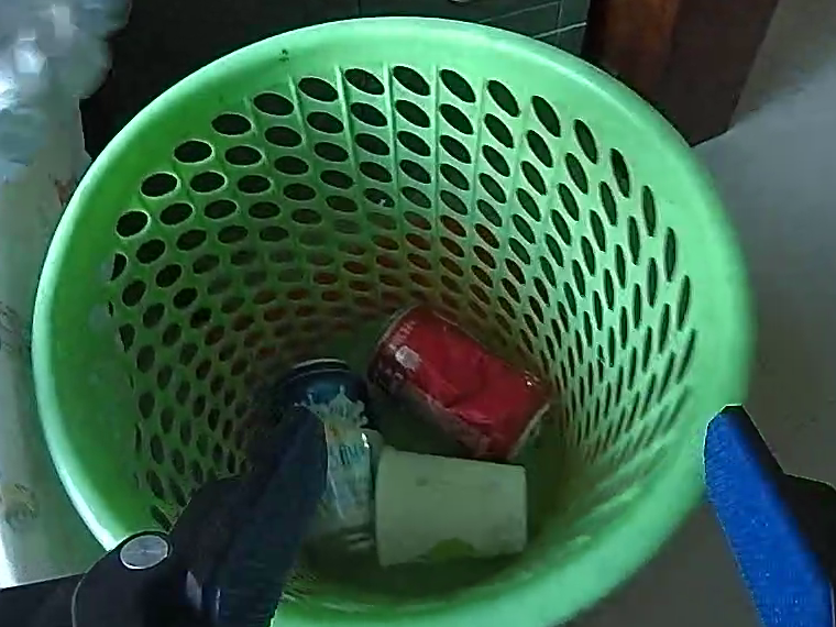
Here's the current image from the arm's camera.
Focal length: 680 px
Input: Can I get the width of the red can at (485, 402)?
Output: 5.6 cm
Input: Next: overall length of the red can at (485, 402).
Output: 11.1 cm
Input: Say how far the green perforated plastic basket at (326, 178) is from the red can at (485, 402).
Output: 16.3 cm
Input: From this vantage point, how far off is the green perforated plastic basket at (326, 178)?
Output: 36.1 cm
